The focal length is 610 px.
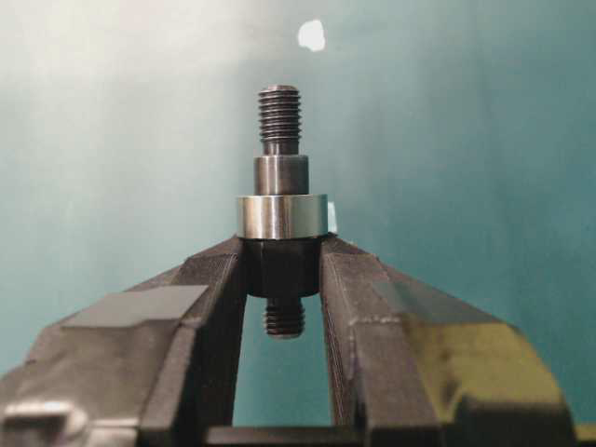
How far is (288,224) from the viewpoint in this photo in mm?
142

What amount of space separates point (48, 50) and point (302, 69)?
0.12m

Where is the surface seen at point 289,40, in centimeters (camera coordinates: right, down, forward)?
(-0.2, -8.8, 27.9)

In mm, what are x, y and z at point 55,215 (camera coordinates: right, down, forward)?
(-100, -7, 254)

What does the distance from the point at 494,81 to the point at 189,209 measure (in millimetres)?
143

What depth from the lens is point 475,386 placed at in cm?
6.6

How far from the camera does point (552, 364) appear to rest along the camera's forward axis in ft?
0.72

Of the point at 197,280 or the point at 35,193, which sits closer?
the point at 197,280

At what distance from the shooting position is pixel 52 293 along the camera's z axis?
242 mm

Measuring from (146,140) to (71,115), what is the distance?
0.04m

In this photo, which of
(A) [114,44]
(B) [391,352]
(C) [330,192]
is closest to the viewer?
(B) [391,352]

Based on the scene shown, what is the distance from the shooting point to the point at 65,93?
27.6 centimetres

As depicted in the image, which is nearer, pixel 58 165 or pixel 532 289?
pixel 532 289

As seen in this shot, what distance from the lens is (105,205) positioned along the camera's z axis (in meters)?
0.26

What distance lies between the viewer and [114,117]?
27.0cm

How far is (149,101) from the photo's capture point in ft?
0.89

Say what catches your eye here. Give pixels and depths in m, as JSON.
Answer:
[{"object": "washer", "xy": [281, 215], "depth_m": 0.142}]

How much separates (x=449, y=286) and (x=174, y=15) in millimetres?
179
